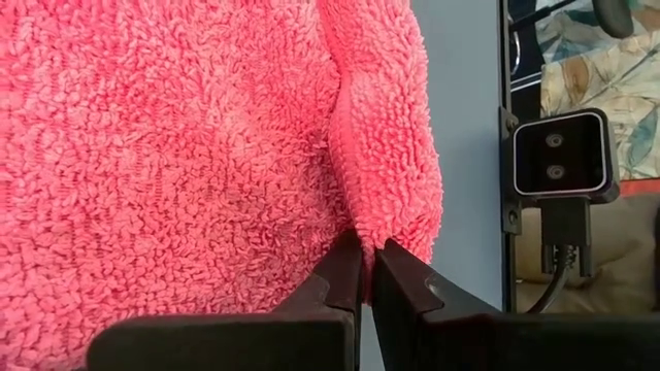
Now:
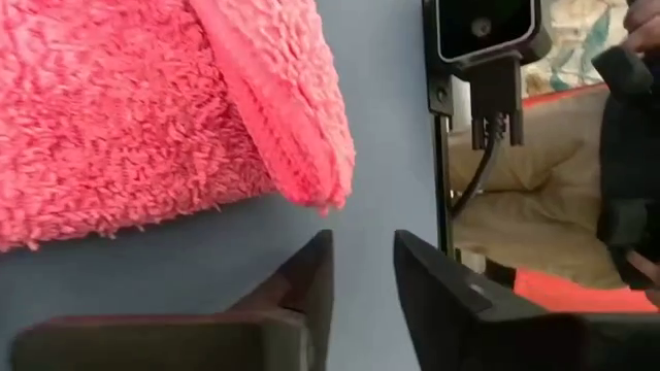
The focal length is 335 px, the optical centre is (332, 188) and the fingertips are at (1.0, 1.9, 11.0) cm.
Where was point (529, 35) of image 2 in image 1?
[600, 188]
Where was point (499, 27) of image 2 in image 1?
[571, 173]
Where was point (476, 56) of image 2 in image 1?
[549, 194]
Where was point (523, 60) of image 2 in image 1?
[592, 201]
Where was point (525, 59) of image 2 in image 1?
[594, 201]
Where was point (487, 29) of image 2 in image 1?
[560, 173]
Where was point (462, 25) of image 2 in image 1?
[536, 166]
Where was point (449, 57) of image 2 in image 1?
[523, 190]
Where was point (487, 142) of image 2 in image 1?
[556, 268]
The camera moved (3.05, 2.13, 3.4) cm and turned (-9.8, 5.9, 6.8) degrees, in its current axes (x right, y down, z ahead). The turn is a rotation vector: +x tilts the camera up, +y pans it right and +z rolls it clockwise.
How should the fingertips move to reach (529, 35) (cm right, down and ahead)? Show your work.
In image 1: (600, 188)
Lens distortion: small
Without the rotation = (600, 188) rotated by (9.8, -5.9, -6.8) degrees = (548, 104)
Shift in y = 104 - 35 = 69 px
Pixels from centre = 104 - 188 = -84 px
Depth = (focal length * move down - pixels from centre * move ahead) / shift = (335 * 2.13 - (-84) * 3.4) / 69 = (713.55 - (-285.6)) / 69 = 999.15 / 69 = 14.5 cm
Right of the camera = (x - centre x) * depth / focal length = (529 - 332) * 14.5 / 335 = 8.5 cm
Down from the camera = (y - centre y) * depth / focal length = (35 - 188) * 14.5 / 335 = -6.6 cm
Offset = (right, down, depth) - fingertips = (8.5, -6.6, 14.5) - (1.0, 1.9, 11.0) = (7.5, -8.5, 3.5) cm
Is that point where the fingertips would close? no
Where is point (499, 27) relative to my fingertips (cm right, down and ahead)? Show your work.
In image 1: (571, 173)
Lens distortion: small
Without the rotation = (571, 173) rotated by (9.8, -5.9, -6.8) degrees = (522, 92)
Shift in y = 92 - 27 = 65 px
Pixels from centre = 92 - 188 = -96 px
Depth = (focal length * move down - pixels from centre * move ahead) / shift = (335 * 2.13 - (-96) * 3.4) / 65 = (713.55 - (-326.4)) / 65 = 1039.95 / 65 = 16.0 cm
Right of the camera ≈ 8.1 cm
Down from the camera ≈ -7.8 cm
Offset = (right, down, depth) - fingertips = (8.1, -7.8, 16.0) - (1.0, 1.9, 11.0) = (7.1, -9.7, 5.0) cm
Is that point where the fingertips would close? no
